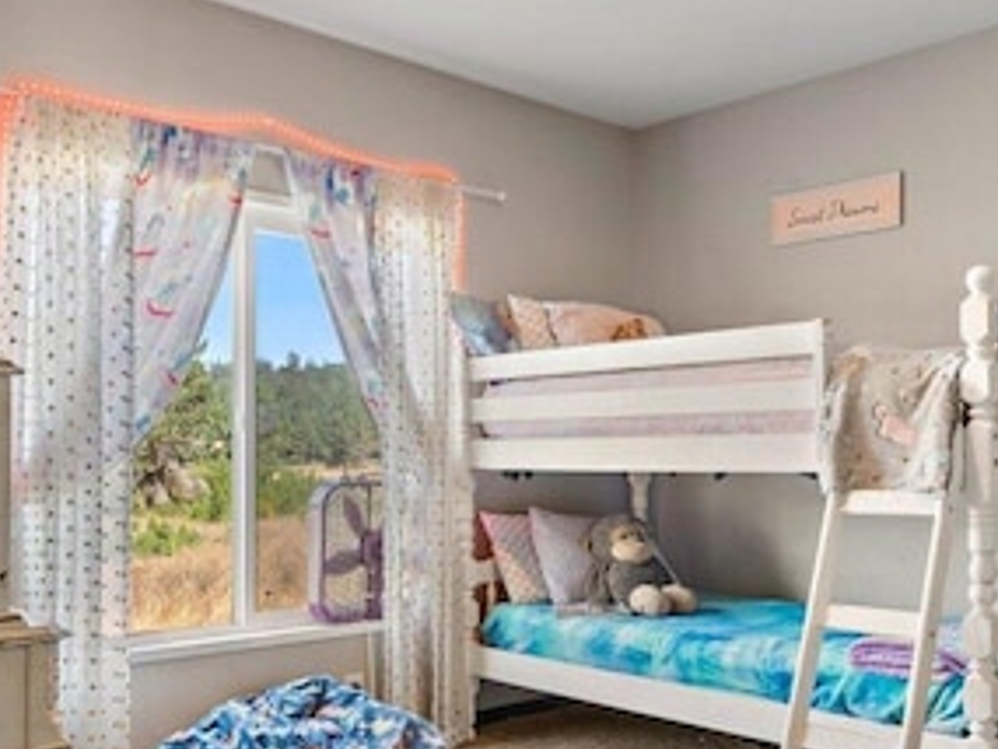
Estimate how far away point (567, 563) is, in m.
4.04
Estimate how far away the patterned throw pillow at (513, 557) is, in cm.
411.3
